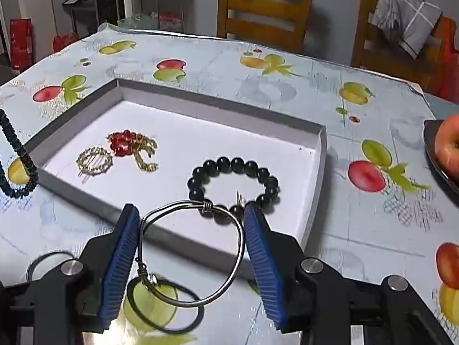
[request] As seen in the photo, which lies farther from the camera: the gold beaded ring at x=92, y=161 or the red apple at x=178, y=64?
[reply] The red apple.
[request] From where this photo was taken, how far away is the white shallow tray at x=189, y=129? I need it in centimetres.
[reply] Approx. 37.0 centimeters.
